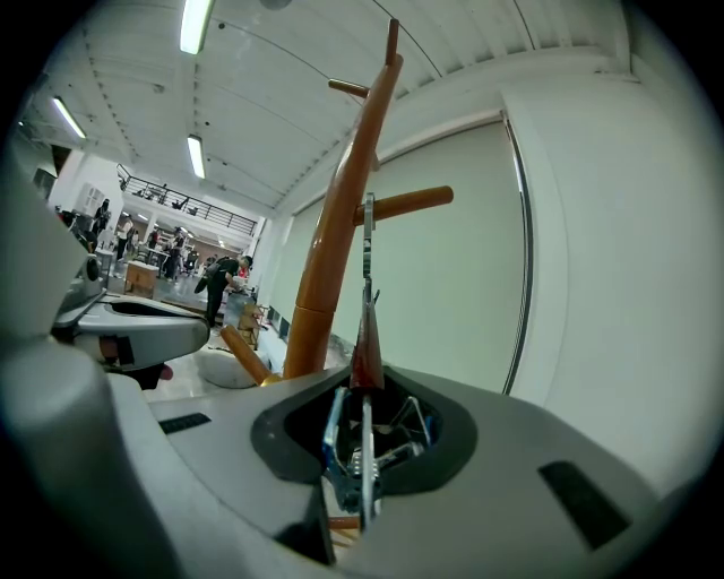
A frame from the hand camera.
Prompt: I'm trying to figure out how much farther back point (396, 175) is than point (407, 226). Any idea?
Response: 19.2 centimeters.

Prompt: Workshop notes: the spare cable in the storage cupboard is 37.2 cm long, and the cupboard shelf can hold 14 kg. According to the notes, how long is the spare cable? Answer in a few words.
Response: 37.2 cm

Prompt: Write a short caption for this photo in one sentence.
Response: A robot gripper works beside a glossy brown wooden stand in a large white room with people in the background.

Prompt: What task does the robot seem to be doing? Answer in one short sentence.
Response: It seems to be hanging something with a metal hook on a wooden stand, or taking it off.

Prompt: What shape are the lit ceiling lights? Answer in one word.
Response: Rectangular

